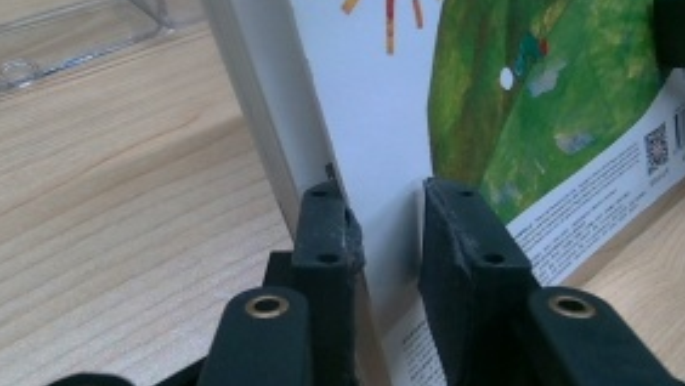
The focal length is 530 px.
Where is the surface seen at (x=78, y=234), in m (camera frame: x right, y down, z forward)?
(-0.081, 0.013, 0.161)

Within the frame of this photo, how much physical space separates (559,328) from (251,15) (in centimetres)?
6.6

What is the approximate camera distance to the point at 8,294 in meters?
0.145

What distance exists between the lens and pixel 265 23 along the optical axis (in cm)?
8.7

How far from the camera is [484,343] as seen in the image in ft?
0.247

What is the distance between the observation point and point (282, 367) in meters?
0.058

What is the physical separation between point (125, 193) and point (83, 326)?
1.94 inches

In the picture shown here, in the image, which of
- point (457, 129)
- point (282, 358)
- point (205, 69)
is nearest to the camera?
point (282, 358)

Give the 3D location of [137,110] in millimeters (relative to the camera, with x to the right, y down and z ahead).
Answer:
(-80, -32, 204)

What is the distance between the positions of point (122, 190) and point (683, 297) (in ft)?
0.603

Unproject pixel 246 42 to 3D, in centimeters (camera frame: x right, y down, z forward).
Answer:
(-1.6, -2.5, 8.7)

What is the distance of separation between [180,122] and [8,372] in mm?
104

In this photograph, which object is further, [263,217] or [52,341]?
[263,217]

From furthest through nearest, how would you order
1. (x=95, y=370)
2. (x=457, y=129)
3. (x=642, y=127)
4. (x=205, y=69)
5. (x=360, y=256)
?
(x=205, y=69)
(x=642, y=127)
(x=95, y=370)
(x=457, y=129)
(x=360, y=256)

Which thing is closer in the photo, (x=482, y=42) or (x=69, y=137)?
(x=482, y=42)

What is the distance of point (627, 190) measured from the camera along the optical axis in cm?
17.0

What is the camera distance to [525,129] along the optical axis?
0.128m

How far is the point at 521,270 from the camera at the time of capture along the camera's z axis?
0.238ft

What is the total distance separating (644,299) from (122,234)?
163mm

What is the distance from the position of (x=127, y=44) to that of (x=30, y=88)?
0.046m

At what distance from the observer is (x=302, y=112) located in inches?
3.68

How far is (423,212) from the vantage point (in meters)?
0.103

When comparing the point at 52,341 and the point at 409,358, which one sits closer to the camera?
the point at 409,358
